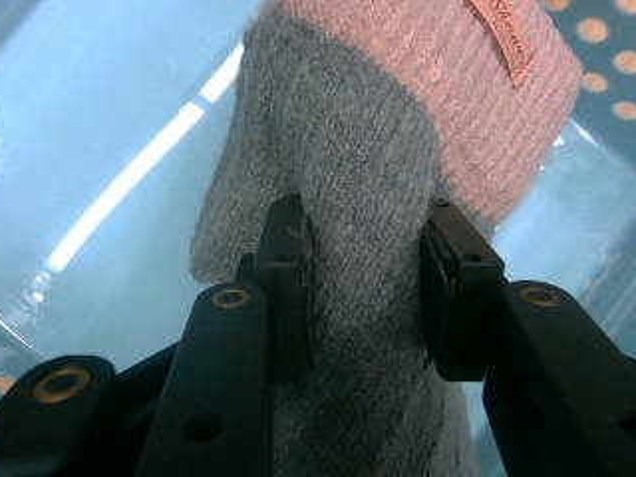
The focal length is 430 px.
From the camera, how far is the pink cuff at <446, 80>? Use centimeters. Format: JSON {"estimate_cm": 9.4}
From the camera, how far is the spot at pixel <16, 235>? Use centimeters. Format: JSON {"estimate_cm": 16.0}
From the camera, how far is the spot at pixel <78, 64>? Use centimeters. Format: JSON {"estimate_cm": 16.1}
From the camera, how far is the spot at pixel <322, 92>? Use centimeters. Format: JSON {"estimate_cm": 9.6}
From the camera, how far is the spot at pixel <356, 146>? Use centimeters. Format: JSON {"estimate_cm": 9.2}
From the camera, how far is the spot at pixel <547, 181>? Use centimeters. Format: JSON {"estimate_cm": 16.6}
